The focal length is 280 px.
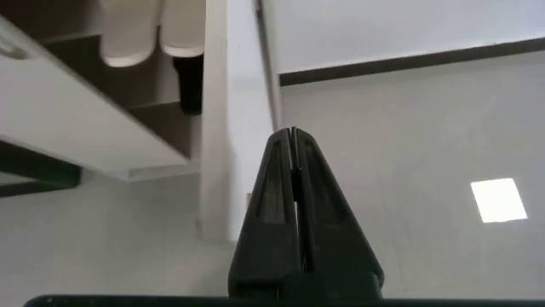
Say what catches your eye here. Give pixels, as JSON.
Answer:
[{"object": "black skirting strip", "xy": [409, 63]}, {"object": "bright square", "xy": [499, 199]}]

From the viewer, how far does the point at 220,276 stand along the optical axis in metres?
0.903
